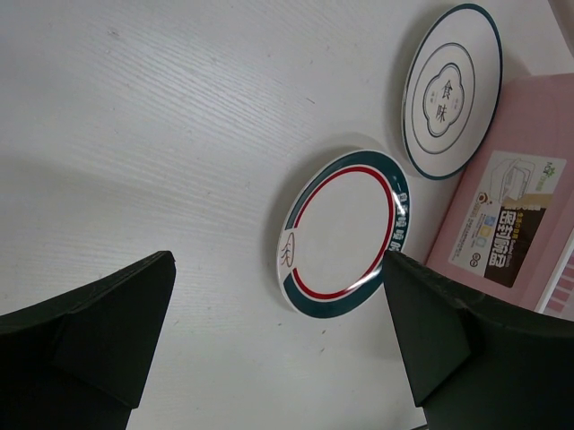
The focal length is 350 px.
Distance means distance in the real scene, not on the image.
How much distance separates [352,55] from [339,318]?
0.906 feet

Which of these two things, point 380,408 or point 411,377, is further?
point 380,408

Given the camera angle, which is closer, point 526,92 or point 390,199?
point 390,199

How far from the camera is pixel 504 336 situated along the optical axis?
6.6 centimetres

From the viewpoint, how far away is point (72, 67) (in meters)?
0.191

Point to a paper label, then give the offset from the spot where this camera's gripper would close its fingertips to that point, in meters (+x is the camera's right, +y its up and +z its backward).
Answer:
(512, 219), offset (0.257, 0.016, -0.243)

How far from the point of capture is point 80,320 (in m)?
0.084

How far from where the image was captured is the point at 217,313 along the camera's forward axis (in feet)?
0.992

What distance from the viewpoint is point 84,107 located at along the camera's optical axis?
0.200 meters

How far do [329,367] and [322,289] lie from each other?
12.7 centimetres

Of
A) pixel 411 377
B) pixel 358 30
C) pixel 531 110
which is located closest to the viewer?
pixel 411 377

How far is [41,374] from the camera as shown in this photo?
7.2 cm

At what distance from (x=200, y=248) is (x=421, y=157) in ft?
0.857

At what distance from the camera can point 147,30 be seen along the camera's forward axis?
20.4 centimetres

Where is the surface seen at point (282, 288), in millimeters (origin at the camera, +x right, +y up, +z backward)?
(-6, -62, -314)

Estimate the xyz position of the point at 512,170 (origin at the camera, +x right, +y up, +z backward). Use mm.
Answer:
(259, 57, -405)

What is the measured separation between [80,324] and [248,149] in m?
0.202

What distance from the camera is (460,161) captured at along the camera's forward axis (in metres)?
0.424
